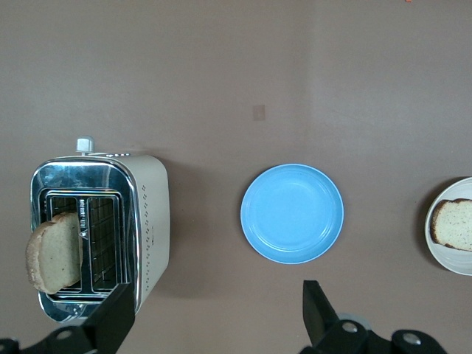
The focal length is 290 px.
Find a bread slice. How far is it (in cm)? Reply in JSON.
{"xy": [54, 245], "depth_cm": 37.9}
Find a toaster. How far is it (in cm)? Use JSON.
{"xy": [116, 192], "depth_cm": 38.8}
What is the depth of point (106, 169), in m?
0.38
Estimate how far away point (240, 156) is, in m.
0.56
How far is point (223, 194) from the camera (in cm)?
57.0
